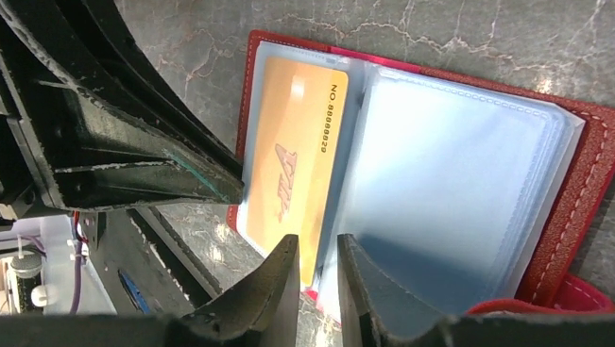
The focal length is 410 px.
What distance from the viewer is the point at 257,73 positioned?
181 mm

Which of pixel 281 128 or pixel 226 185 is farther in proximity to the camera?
pixel 226 185

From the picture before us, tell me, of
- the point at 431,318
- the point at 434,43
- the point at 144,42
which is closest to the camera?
the point at 431,318

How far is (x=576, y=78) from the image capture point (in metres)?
0.098

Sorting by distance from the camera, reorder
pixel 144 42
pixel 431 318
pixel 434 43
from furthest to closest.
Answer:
pixel 144 42 → pixel 434 43 → pixel 431 318

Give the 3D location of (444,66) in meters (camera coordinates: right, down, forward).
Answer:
(0.042, -0.033, 0.126)

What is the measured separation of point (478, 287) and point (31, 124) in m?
0.166

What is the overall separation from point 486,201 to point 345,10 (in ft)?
0.298

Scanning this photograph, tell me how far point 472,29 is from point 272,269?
0.089 m

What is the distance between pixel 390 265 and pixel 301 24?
0.108 metres

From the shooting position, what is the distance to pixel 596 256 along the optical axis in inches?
3.78

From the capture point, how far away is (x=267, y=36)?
19.4 cm

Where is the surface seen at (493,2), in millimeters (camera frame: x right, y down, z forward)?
(52, -48, 114)

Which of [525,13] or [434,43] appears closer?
[525,13]

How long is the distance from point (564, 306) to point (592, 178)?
0.110 ft

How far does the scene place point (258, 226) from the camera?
189 mm

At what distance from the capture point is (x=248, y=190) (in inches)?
7.64

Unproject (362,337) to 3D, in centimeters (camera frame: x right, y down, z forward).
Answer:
(1.1, 3.2, 7.7)

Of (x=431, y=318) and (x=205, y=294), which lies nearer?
(x=431, y=318)

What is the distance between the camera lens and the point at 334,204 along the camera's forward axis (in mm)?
152

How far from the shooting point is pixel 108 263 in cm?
41.7

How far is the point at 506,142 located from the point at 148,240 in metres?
0.304

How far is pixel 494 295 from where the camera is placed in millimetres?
108
